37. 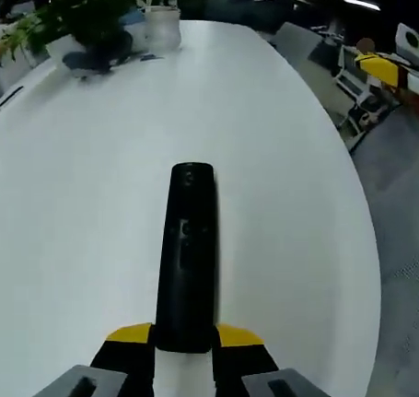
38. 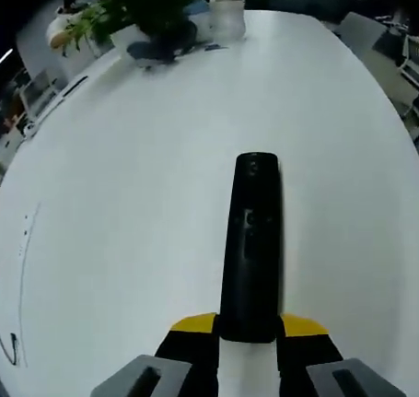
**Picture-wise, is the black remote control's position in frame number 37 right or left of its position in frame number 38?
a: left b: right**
a

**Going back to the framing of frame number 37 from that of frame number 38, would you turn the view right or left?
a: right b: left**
a

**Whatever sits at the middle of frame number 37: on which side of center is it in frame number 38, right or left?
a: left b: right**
b

